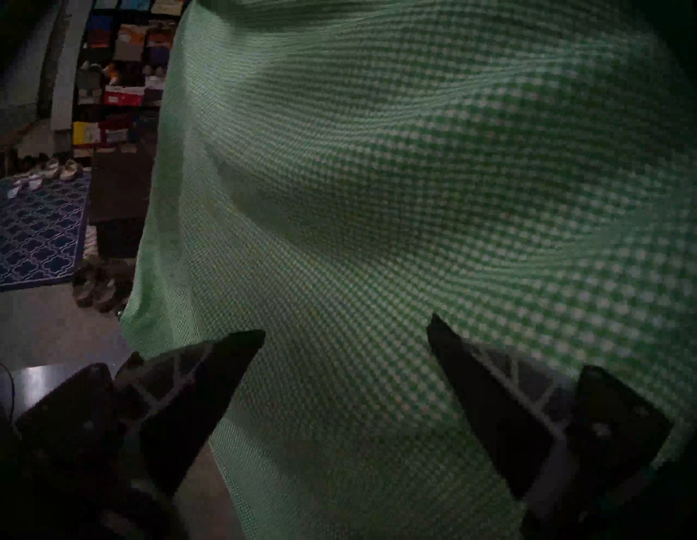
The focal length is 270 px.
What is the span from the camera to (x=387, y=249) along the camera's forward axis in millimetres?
173

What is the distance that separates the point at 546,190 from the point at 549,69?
5.6 centimetres

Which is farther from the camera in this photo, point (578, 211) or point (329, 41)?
point (329, 41)

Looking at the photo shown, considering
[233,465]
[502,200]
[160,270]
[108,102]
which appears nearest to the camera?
[502,200]

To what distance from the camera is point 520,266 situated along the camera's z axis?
11.7 centimetres

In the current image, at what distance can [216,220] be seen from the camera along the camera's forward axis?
32.9 centimetres

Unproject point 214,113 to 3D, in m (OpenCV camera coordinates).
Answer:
(-0.160, -0.185, 0.300)

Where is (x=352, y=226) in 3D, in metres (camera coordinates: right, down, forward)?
(0.005, -0.027, 0.186)

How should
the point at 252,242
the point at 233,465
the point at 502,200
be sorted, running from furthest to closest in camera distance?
the point at 233,465, the point at 252,242, the point at 502,200

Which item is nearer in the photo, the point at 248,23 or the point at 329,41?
the point at 329,41

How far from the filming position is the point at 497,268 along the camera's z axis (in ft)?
0.416

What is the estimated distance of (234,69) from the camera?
287mm

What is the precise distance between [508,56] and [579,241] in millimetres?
98

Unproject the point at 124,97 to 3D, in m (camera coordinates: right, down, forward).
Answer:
(-1.499, -1.145, 1.456)

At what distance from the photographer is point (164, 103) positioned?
428 millimetres

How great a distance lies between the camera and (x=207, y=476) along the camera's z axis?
48.6 cm

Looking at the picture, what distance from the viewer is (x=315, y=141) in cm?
19.7

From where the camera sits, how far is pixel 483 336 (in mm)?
112

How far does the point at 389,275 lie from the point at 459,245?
0.047 metres

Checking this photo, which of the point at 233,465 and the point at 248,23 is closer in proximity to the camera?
the point at 248,23

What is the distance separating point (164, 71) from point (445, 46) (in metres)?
2.307

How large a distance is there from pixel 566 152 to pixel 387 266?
11.3cm
